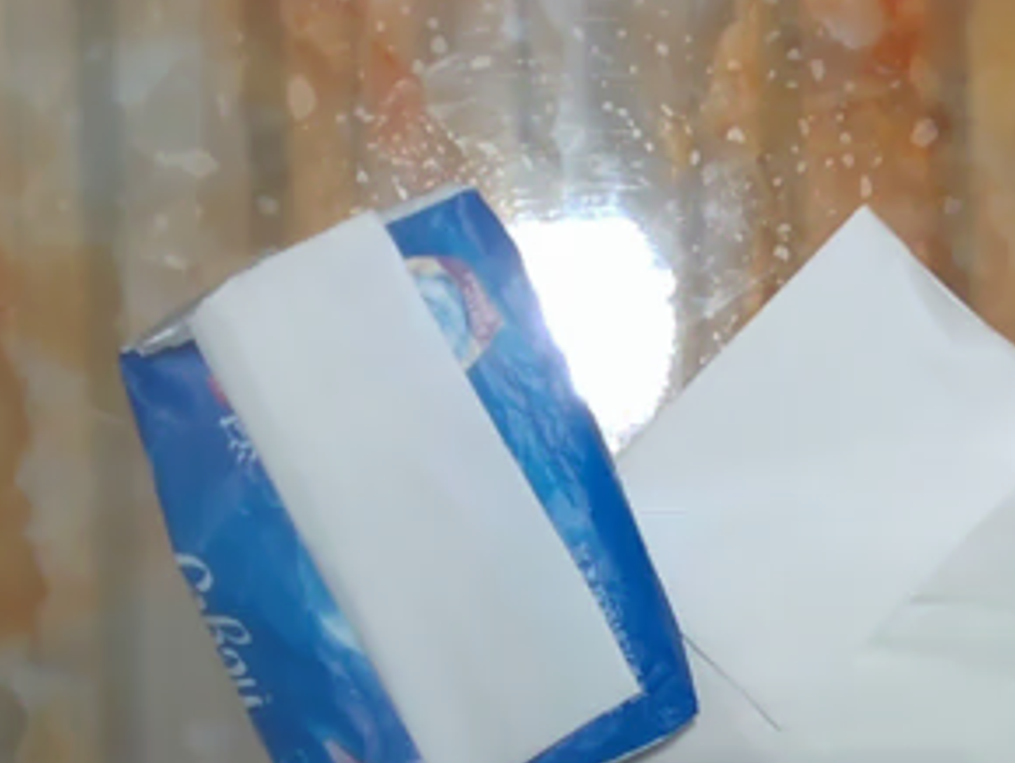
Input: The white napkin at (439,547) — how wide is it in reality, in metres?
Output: 0.052
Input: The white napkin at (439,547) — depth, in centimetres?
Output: 37.3
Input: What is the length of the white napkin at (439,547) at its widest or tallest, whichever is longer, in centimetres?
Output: 13.0
